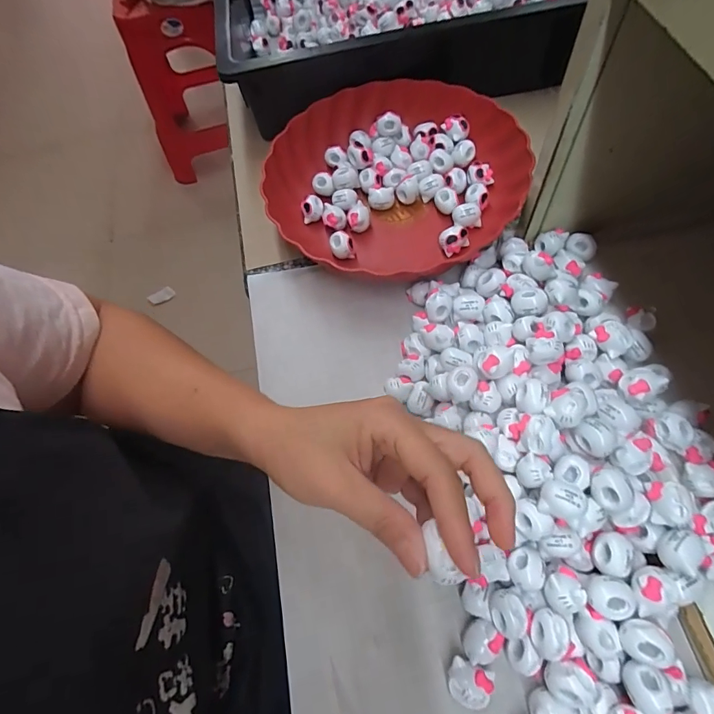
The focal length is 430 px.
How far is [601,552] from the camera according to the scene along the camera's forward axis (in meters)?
0.26

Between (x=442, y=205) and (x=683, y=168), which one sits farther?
(x=442, y=205)

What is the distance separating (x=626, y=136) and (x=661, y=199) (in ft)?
0.28

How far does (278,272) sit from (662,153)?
313 millimetres

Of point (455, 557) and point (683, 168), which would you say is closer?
point (455, 557)

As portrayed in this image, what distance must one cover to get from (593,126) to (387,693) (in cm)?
38.0

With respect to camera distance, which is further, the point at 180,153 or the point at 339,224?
the point at 180,153

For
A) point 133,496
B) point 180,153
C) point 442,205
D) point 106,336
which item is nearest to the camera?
point 133,496

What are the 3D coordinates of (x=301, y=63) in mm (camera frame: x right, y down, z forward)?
(-53, -282, 411)

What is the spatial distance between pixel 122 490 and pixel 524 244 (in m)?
0.34

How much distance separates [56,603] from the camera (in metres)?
0.18

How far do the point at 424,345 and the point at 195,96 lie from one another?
176.6 cm

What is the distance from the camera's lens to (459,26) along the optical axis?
40.1 cm

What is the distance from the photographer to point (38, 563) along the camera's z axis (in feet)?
0.60

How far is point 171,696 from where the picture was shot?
239 millimetres

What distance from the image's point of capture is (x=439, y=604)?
28.1 centimetres

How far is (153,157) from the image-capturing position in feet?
5.19

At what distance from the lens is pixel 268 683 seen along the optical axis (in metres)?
0.32

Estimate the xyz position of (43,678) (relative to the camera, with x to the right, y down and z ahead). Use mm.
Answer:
(-127, 130, 175)

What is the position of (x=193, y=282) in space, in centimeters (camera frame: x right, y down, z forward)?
(-65.2, -29.8, 172.0)

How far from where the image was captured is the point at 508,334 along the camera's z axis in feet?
1.06

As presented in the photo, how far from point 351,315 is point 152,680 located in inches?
11.41

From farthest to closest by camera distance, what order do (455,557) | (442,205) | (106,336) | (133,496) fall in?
(442,205) > (106,336) > (133,496) > (455,557)
